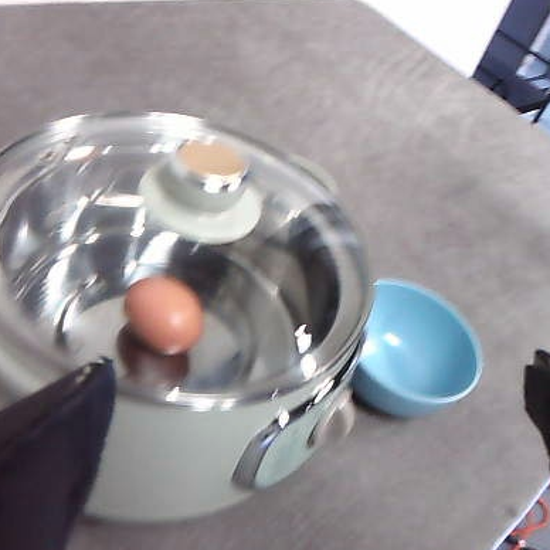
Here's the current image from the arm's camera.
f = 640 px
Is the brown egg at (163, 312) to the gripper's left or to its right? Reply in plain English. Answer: From the hand's current position, the brown egg at (163, 312) is to the left.
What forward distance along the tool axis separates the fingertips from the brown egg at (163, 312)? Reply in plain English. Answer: The approach depth from the fingertips to the brown egg at (163, 312) is about 25.5 cm.
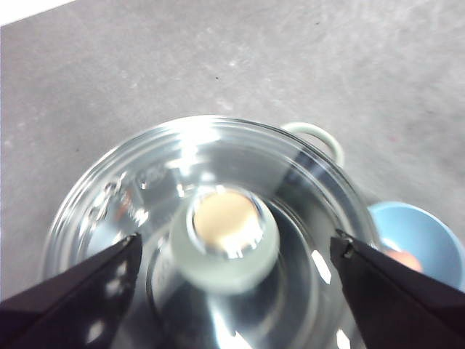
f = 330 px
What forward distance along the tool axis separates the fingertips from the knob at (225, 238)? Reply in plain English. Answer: The approach depth from the fingertips to the knob at (225, 238) is about 4.9 cm.
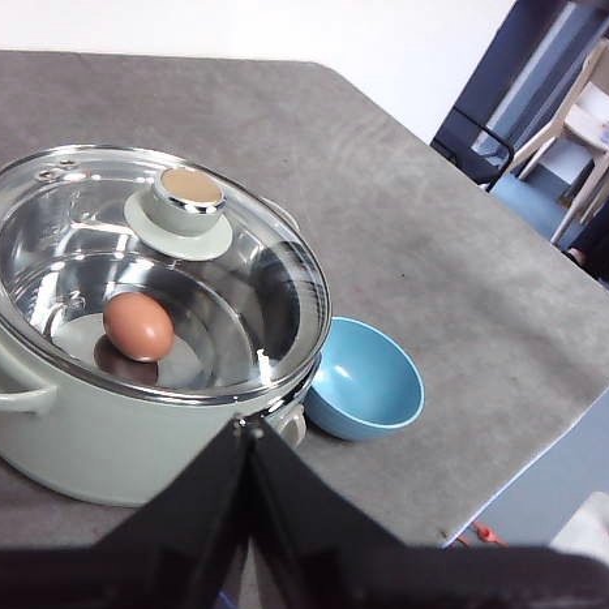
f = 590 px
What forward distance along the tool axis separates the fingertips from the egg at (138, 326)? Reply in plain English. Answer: The approach depth from the fingertips to the egg at (138, 326) is about 27.2 cm.
